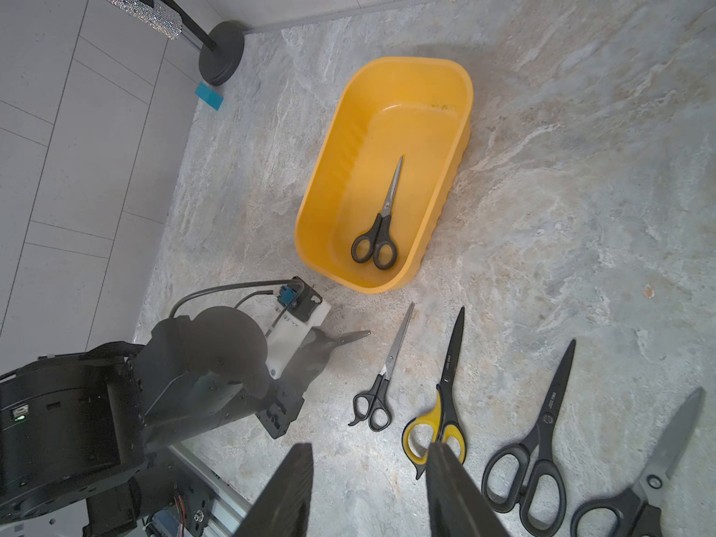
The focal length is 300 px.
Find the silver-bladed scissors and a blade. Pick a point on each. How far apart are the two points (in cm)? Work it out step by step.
Silver-bladed scissors: at (374, 396), depth ≈ 37.9 cm
Blade: at (403, 325), depth ≈ 37.9 cm
Offset in the image plane ≈ 9.1 cm
Depth offset = 37.9 − 37.9 = 0.0 cm
Distance = √(offset in the image plane² + depth offset²) = √(9.1² + 0.0²) = 9.1 cm
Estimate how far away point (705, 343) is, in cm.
25.5
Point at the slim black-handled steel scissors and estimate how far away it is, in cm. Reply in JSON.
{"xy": [538, 441], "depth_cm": 29.6}
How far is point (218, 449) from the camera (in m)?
0.497
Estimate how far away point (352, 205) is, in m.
0.433
